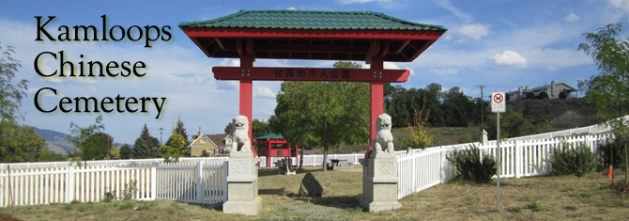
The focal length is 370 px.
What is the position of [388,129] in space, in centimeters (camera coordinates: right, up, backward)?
(165, -42, -830)

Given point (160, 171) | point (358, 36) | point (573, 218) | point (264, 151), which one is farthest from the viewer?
point (264, 151)

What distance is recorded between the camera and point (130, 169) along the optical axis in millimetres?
10164

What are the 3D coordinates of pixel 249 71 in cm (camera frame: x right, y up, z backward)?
(-162, 96, -920)

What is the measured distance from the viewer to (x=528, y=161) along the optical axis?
1272 cm

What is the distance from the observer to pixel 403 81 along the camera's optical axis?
31.4ft

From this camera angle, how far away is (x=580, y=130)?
853 inches

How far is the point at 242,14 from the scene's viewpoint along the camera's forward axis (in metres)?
9.62

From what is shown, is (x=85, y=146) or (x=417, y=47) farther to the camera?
(x=85, y=146)

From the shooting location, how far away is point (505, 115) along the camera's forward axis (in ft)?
126

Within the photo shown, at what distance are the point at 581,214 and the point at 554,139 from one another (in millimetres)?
7185

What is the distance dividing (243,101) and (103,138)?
2097 cm

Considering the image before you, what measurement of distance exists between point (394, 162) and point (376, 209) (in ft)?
3.60

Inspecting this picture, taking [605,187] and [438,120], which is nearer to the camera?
[605,187]

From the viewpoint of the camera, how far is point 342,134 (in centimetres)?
2119

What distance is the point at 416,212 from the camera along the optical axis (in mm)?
7871

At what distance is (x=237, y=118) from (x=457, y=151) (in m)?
7.72

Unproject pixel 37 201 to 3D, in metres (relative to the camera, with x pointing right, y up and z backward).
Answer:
(-6.99, -2.30, -9.32)

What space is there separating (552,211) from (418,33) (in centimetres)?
458

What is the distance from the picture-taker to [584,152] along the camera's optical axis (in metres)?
11.6

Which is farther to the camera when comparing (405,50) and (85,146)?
(85,146)

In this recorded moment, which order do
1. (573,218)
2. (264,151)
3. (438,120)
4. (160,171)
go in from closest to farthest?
(573,218)
(160,171)
(264,151)
(438,120)

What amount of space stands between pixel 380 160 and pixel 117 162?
15576 millimetres
